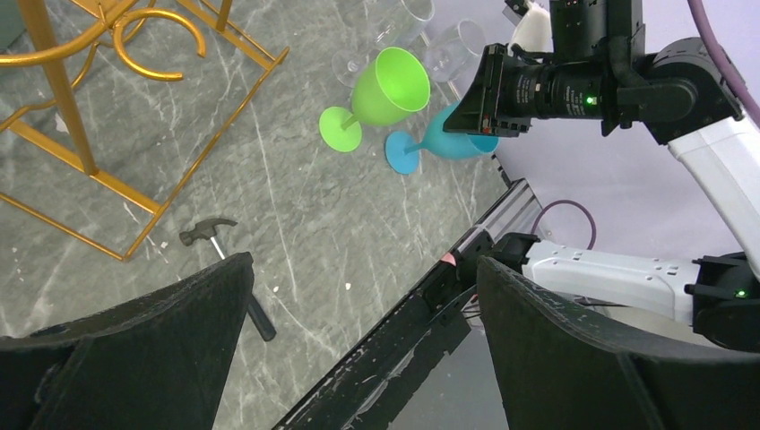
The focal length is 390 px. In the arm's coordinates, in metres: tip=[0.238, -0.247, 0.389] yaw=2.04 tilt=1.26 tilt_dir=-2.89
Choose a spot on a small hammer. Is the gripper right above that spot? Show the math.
Small hammer: pixel (204, 230)
Going straight down, the gripper lands at: (196, 310)
Error right in the image ≈ -0.008 m, ignoring height (the point only appears right of the landing spot because of the viewpoint)
Error up in the image ≈ 0.090 m
Image right, in the arm's axes = (cos(yaw), sin(yaw)) = (cos(2.04), sin(2.04)) = (-0.452, 0.892)
Image up, in the arm's axes = (-sin(yaw), cos(yaw)) = (-0.892, -0.452)
Move = error right × image right + error up × image up = -0.008 × (-0.452, 0.892) + 0.090 × (-0.892, -0.452) = (-0.077, -0.048) m
Goal = tip + move = (0.238, -0.247) + (-0.077, -0.048) = (0.161, -0.295) m
Distance to move = √((-0.077)² + (-0.048)²) = 0.091 m
Lined up (within 0.02 m)? 0.091 ≥ 0.02, so no
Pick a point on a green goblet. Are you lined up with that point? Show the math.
Green goblet: pixel (392, 75)
Going straight down, the gripper lands at: (196, 310)
Error right in the image ≈ 0.176 m
Error up in the image ≈ 0.309 m
Image right, in the arm's axes = (cos(yaw), sin(yaw)) = (cos(2.04), sin(2.04)) = (-0.452, 0.892)
Image up, in the arm's axes = (-sin(yaw), cos(yaw)) = (-0.892, -0.452)
Move = error right × image right + error up × image up = 0.176 × (-0.452, 0.892) + 0.309 × (-0.892, -0.452) = (-0.355, 0.017) m
Goal = tip + move = (0.238, -0.247) + (-0.355, 0.017) = (-0.117, -0.230) m
Distance to move = √((-0.355)² + 0.017²) = 0.355 m
Lined up (within 0.02 m)? 0.355 ≥ 0.02, so no
